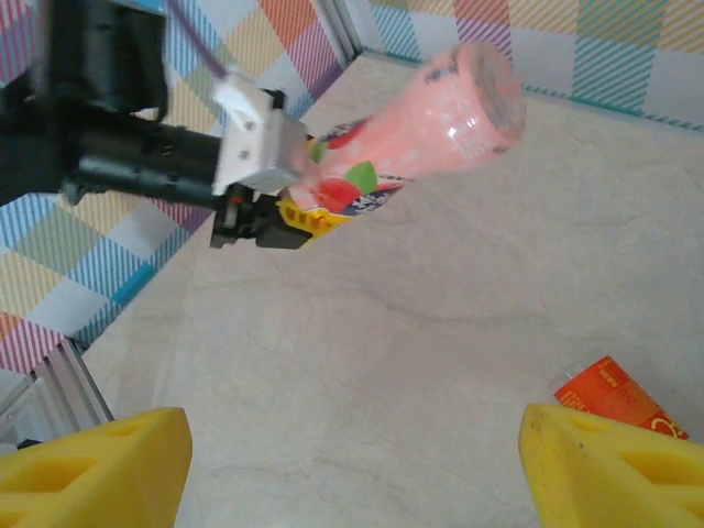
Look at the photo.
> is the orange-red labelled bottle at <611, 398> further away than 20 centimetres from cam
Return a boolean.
true
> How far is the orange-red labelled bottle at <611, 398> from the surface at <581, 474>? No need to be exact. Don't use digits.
thirty-two centimetres
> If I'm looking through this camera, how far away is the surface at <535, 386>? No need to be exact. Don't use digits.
forty-two centimetres
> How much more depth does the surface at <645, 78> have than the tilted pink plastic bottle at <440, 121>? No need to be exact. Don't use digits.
twenty-six centimetres
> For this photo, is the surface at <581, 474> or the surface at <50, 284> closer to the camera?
the surface at <581, 474>
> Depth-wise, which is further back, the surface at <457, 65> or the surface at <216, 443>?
the surface at <216, 443>
